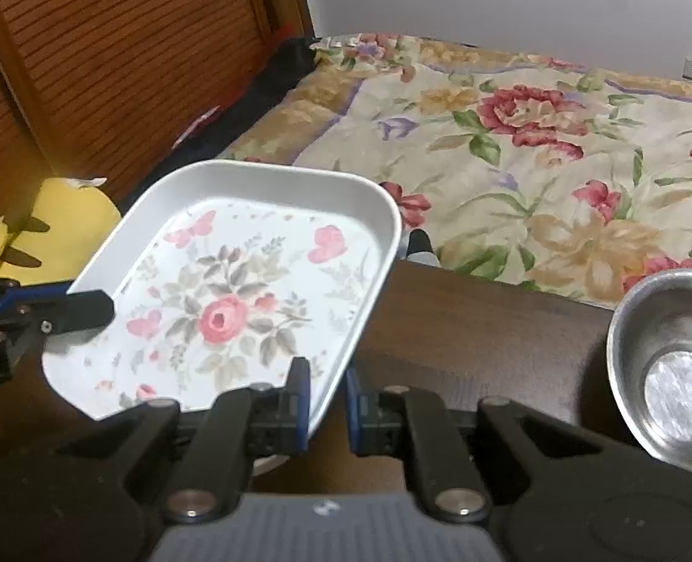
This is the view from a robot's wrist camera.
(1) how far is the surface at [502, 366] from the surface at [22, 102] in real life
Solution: 83.0 cm
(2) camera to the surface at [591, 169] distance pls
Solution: 75.3 cm
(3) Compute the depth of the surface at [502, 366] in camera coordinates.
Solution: 25.1 cm
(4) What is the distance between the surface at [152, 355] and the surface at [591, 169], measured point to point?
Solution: 82.9 cm
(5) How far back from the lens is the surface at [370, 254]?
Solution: 18.2 cm
